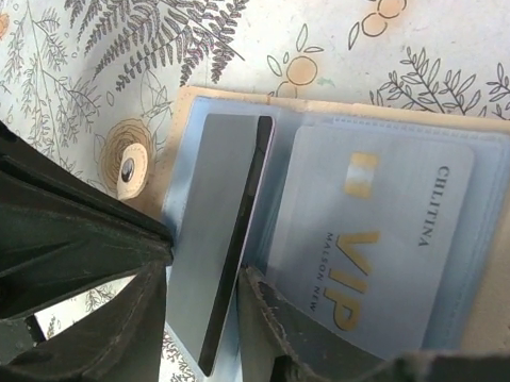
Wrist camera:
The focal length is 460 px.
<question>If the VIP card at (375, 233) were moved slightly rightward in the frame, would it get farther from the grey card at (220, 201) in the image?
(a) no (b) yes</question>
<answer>b</answer>
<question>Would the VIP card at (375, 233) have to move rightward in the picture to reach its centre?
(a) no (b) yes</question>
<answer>a</answer>
